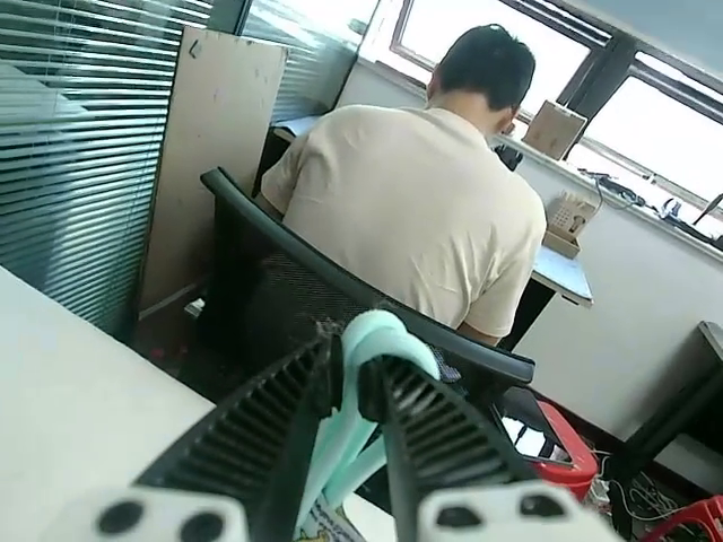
- the spot at (x=534, y=293) depth (metres): 1.85
- Euclidean distance the spot at (x=232, y=44) to the spot at (x=163, y=318) (metres): 0.72
- the spot at (x=428, y=255)/the spot at (x=626, y=407) closer to camera: spot at (x=428, y=255)
- the spot at (x=534, y=293)–the spot at (x=428, y=255) distance (metres): 1.20
- camera-nearest of the spot at (x=514, y=367) and the spot at (x=232, y=44): spot at (x=514, y=367)
- closer to camera (the spot at (x=654, y=96) vs the spot at (x=163, y=318)): spot at (x=163, y=318)
- the spot at (x=654, y=96) distance from the spot at (x=514, y=367) (metres): 1.83
